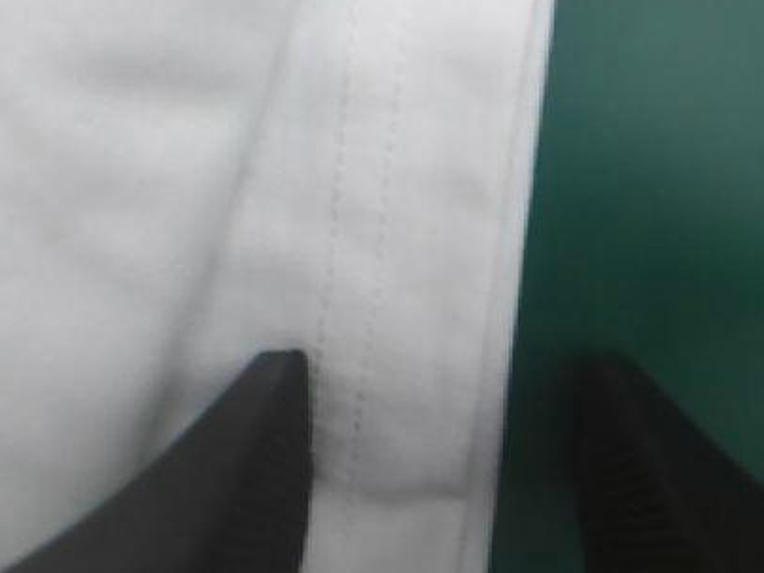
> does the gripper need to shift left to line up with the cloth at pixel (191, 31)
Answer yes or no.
Yes.
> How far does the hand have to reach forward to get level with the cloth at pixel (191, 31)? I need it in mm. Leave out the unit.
8
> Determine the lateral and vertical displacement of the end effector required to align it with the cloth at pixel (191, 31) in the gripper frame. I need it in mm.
left 30 / up 50
